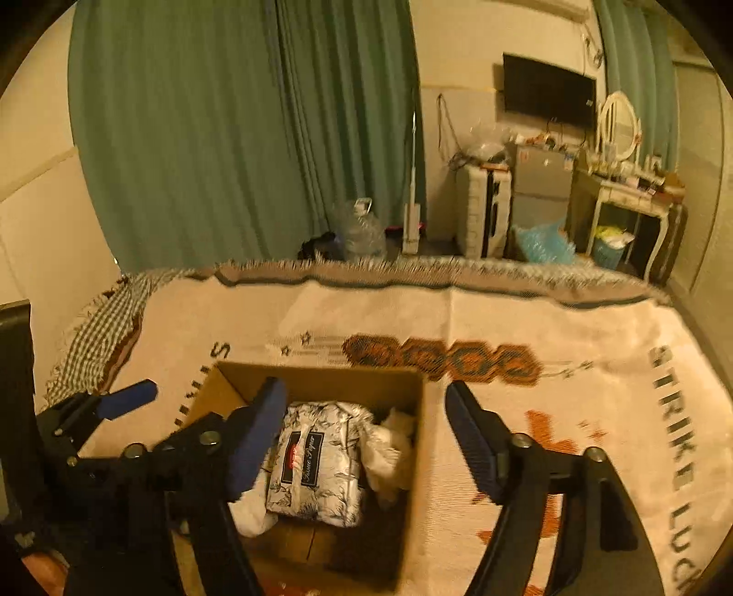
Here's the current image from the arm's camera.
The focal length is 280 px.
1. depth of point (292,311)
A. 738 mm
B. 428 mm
B
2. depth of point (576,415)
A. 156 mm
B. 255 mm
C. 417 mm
B
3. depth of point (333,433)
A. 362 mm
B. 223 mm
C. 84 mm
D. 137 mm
B
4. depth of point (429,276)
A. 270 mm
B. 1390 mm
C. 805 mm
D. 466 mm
D
